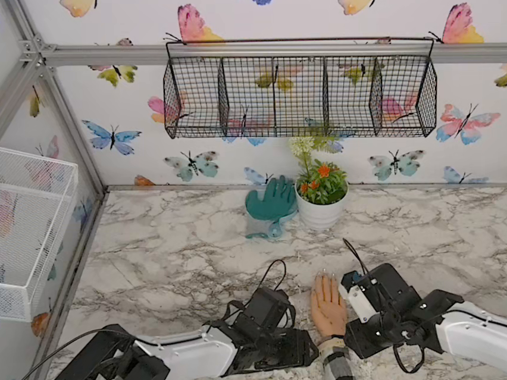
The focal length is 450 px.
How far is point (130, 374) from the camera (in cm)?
50.9
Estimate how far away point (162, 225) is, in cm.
115.7
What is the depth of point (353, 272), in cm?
81.4
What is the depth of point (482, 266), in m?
1.073
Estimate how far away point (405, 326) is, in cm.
64.6
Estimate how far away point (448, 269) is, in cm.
106.7
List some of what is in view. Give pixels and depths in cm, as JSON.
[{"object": "green artificial plant", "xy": [322, 183], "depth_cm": 100.1}, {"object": "white flower pot", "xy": [317, 217], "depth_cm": 109.8}]
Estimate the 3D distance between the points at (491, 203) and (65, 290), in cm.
111.2
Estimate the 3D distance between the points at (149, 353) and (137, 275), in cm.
59.1
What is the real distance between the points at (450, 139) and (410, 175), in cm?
15.0
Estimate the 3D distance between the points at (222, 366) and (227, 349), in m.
0.027
